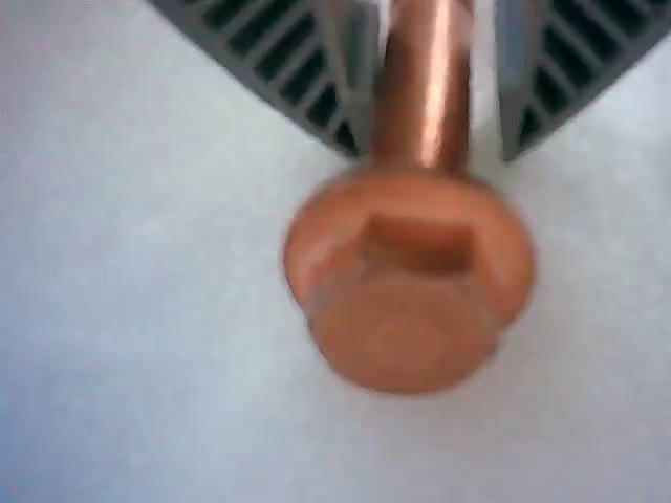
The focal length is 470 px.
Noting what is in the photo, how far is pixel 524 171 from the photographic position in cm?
11.8

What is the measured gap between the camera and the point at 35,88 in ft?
0.345

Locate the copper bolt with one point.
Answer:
(409,284)

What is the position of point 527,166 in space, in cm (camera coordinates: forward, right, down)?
(11.7, 4.8, -2.1)

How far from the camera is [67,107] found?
108mm

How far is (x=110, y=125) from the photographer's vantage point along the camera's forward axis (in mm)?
111

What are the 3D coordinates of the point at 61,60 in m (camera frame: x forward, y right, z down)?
(0.101, -0.059, -0.041)

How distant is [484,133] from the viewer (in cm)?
11.2

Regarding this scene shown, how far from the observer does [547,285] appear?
0.471 ft

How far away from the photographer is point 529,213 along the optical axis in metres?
0.126

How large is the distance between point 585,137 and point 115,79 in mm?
108

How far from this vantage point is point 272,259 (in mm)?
137
